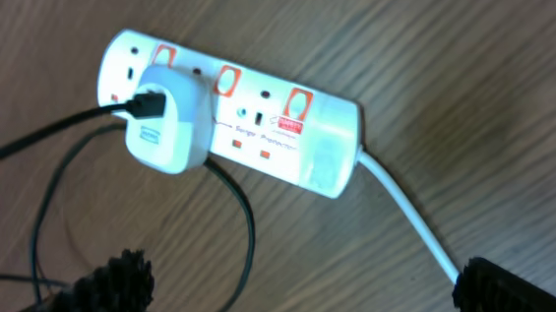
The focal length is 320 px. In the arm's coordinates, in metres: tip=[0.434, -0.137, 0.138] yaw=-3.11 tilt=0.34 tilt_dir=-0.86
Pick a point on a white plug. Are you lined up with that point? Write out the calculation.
White plug: pixel (167, 140)
Spot straight below the gripper: (352, 179)
Gap right in the picture ≈ -0.112 m
Gap up in the picture ≈ 0.027 m
Picture right, in the arm's axes = (cos(yaw), sin(yaw)) = (cos(-3.11), sin(-3.11)) = (-1.000, -0.032)
Picture up, in the arm's axes = (-sin(yaw), cos(yaw)) = (0.032, -1.000)
Move = gap right · picture right + gap up · picture up = -0.112 · (-1.000, -0.032) + 0.027 · (0.032, -1.000) = (0.113, -0.023) m
Target = tip + move = (0.434, -0.137) + (0.113, -0.023) = (0.547, -0.160) m
Distance to move = √(0.113² + (-0.023)²) = 0.115 m
Lined up (within 0.02 m)? 0.115 ≥ 0.02, so no
